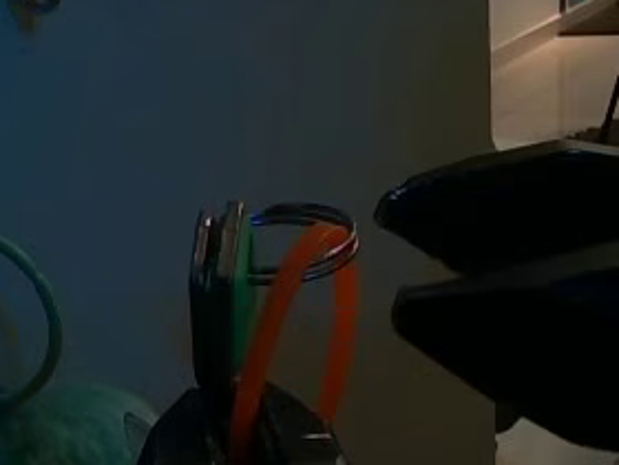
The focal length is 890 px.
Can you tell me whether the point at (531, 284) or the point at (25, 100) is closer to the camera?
point at (531, 284)

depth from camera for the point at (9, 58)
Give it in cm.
19.7

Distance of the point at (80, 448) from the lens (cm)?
17.6

